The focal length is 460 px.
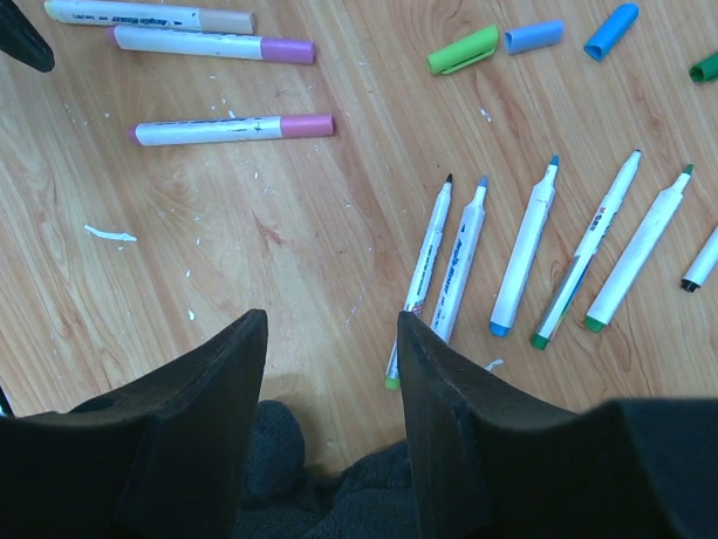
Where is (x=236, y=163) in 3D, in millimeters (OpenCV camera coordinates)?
(-75, -65, 276)

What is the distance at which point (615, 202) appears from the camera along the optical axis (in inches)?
10.53

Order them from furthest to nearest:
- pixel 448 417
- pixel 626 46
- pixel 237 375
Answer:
pixel 626 46 → pixel 237 375 → pixel 448 417

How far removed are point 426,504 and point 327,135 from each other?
0.726 ft

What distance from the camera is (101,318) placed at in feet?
0.939

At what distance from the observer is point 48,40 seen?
27.1 cm

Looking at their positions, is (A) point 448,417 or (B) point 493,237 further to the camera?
(B) point 493,237

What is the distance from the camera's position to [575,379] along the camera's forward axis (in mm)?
286

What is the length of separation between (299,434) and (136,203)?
172 millimetres

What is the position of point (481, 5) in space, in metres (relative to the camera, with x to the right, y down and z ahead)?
(0.072, -0.156, 0.265)

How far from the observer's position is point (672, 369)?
0.285 m

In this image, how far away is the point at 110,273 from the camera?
0.930 feet

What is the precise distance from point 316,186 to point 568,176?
0.152 meters

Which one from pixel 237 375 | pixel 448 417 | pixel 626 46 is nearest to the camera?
pixel 448 417

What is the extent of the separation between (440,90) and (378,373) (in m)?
0.176

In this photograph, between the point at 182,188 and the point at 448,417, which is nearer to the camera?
the point at 448,417

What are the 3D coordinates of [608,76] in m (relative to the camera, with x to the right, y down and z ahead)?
(0.147, -0.114, 0.268)

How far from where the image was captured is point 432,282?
0.281m

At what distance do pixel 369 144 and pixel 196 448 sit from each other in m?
0.223

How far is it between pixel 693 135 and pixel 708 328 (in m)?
0.118

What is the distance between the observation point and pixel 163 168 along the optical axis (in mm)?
277

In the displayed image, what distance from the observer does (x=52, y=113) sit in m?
0.274
